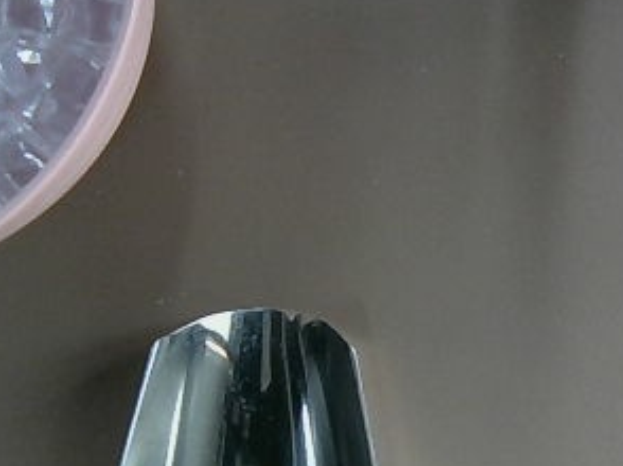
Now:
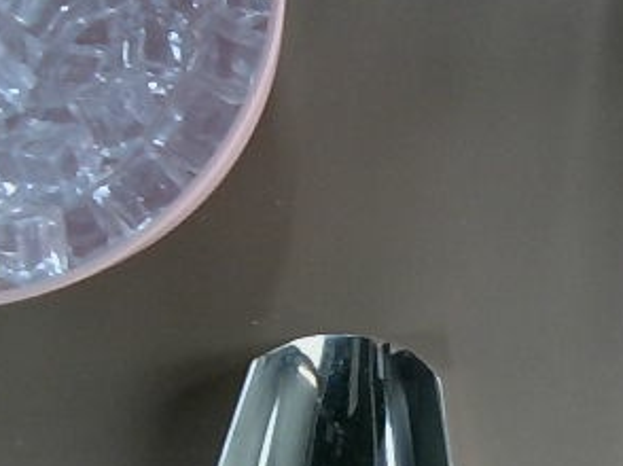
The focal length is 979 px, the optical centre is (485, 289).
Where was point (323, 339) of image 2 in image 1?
[231, 315]
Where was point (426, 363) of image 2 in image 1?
[340, 332]
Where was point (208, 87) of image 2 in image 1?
[83, 52]
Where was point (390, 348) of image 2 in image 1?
[302, 319]
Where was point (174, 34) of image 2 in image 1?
out of view
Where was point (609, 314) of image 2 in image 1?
[534, 272]
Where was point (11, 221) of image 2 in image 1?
out of view
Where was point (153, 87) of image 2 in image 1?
[26, 56]
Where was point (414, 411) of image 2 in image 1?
[328, 384]
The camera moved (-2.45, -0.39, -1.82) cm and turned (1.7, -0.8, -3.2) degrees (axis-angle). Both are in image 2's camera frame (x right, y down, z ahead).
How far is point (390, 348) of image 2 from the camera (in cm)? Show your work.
Same point in image 1: (302, 319)
Lens distortion: small
With the camera's turn undone = (302, 319) rotated by (-1.7, 0.8, 3.2) degrees = (314, 338)
Parallax in x = 314 - 390 = -76 px
Pixels from centre = 314 - 485 = -171 px
Depth = (focal length * move right - pixels from centre * move ahead) / parallax = (979 * (-2.45) - (-171) * (-1.82)) / (-76) = (-2398.55 - 311.22) / (-76) = -2709.77 / (-76) = 35.7 cm
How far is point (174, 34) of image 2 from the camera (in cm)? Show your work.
Same point in image 1: out of view, so can't triangulate
Estimated depth: about 32.6 cm
